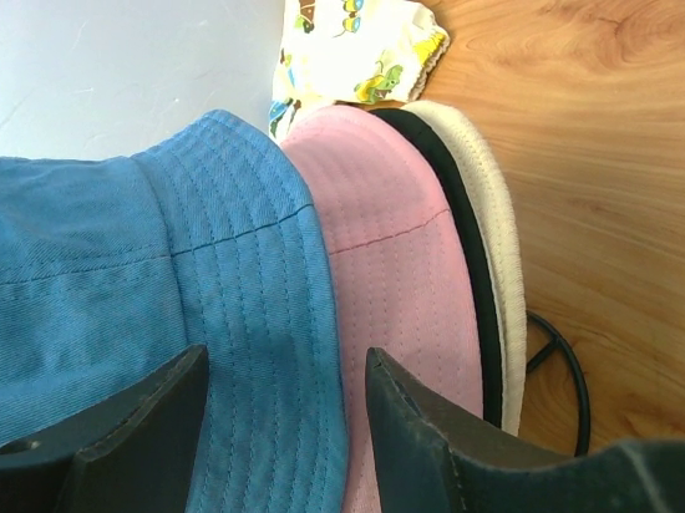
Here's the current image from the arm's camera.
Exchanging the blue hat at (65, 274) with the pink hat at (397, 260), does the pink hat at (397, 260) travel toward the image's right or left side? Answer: Left.
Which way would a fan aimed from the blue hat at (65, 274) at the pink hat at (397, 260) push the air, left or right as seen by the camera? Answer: Right.
